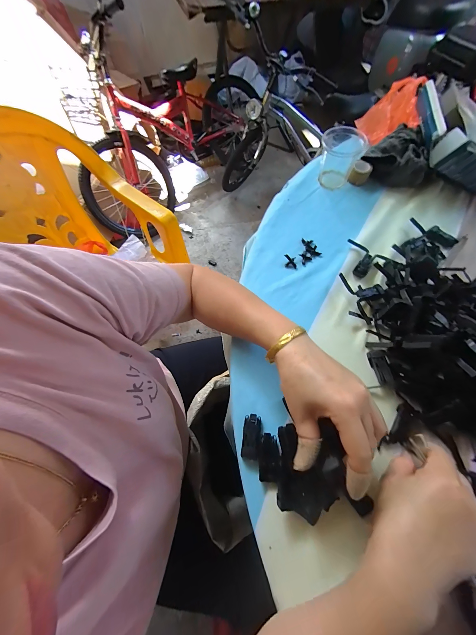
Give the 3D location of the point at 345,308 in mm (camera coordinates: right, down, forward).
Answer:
(158, -14, 352)

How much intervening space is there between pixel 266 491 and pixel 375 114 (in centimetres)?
70.7

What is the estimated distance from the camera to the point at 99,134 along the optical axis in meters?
1.32

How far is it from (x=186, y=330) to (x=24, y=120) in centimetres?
87.6

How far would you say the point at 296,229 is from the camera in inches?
16.27

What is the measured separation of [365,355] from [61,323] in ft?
1.11

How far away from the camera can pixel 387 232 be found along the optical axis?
40.0cm

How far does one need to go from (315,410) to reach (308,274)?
0.759 feet

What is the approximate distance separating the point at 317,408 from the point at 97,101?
1.71 meters

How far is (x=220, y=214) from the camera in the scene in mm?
1566

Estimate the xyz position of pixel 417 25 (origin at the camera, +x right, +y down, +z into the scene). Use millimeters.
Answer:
(1059, -1716, 1404)

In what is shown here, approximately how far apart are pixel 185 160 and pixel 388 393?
187.1 cm

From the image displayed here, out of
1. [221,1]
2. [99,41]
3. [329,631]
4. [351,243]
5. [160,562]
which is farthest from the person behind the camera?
[99,41]

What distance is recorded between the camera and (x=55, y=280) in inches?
7.20

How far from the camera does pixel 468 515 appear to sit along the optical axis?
18.0 centimetres

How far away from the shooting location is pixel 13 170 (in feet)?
2.33

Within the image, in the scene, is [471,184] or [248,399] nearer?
[248,399]

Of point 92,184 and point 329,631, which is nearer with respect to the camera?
point 329,631

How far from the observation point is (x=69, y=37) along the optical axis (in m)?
1.25

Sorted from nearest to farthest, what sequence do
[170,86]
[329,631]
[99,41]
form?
[329,631] → [99,41] → [170,86]

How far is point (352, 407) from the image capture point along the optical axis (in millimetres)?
190

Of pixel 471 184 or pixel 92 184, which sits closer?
pixel 471 184

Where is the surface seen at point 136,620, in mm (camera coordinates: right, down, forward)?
(-86, 257, 203)
